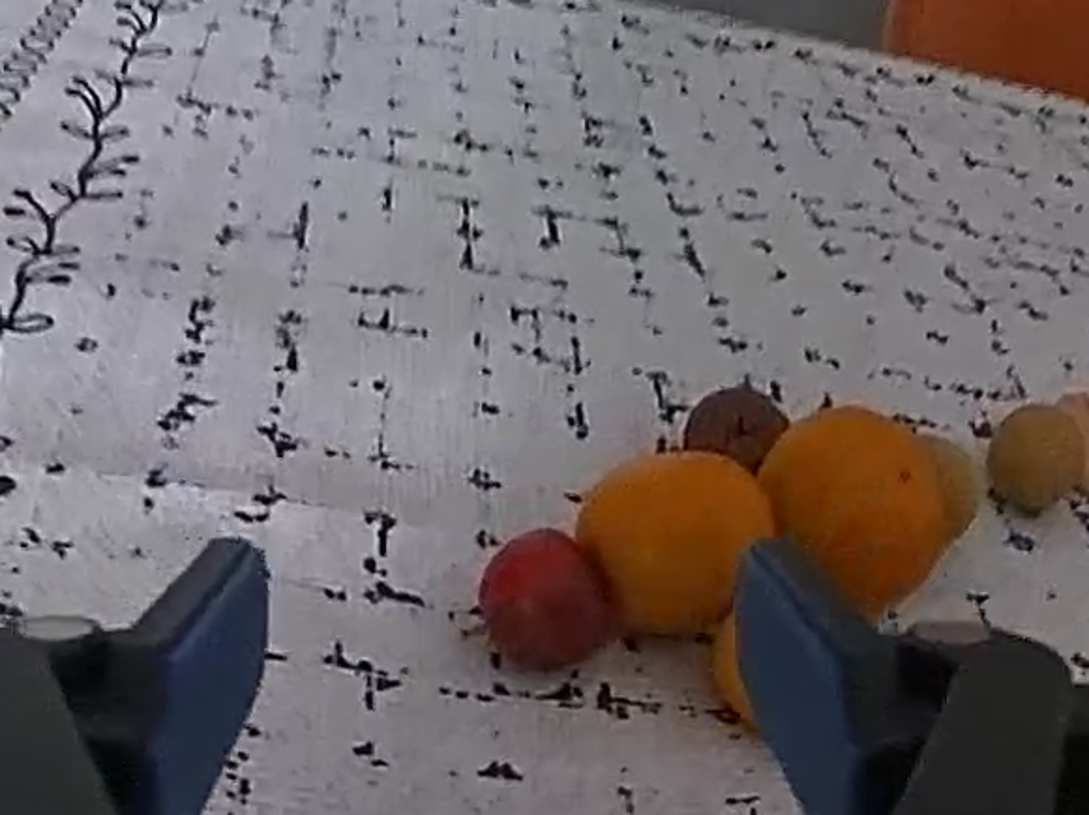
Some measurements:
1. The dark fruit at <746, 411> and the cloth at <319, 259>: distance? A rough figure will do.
About 0.12 meters.
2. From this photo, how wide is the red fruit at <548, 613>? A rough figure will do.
About 0.02 meters.
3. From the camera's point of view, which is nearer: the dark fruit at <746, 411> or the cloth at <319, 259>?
The dark fruit.
